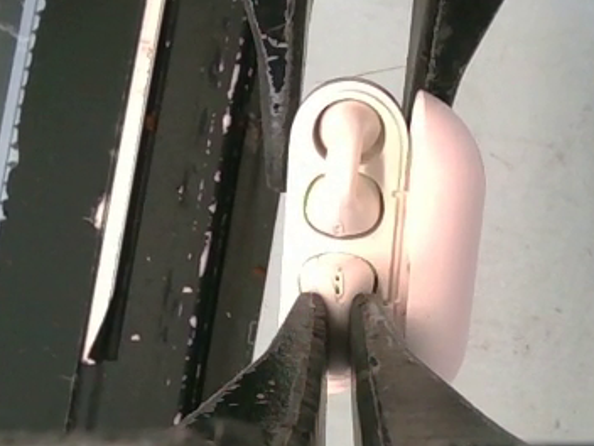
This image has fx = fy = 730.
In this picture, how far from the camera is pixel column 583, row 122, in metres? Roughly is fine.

~0.39 m

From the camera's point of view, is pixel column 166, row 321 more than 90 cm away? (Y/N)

N

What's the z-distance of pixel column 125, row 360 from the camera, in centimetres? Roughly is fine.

~41 cm

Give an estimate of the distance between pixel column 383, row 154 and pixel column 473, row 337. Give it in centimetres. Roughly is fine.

~26 cm

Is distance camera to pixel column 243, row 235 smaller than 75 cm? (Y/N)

Y

